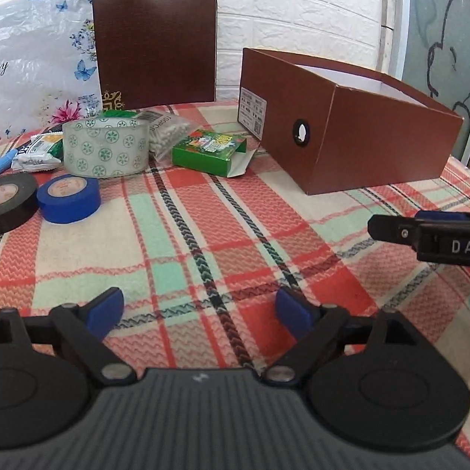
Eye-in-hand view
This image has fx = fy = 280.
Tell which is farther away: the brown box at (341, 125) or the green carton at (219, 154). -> the green carton
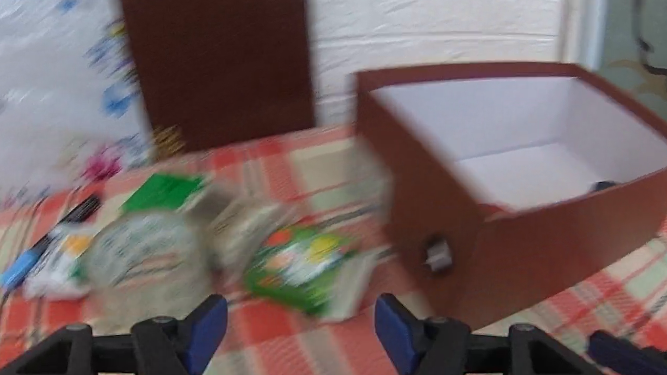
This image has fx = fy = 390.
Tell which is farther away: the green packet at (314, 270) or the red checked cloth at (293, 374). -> the green packet
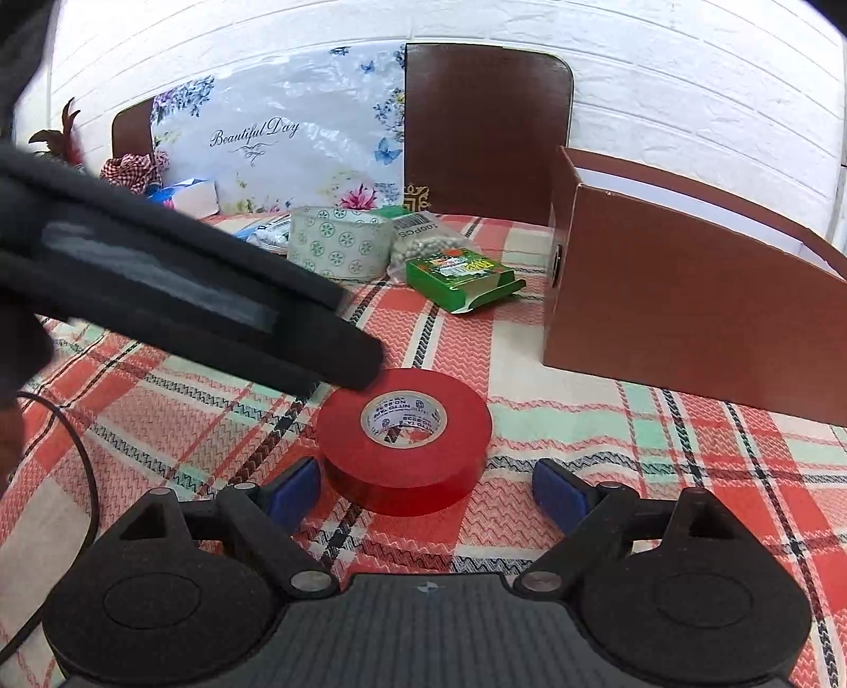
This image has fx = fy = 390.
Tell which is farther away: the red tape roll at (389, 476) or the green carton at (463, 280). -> the green carton
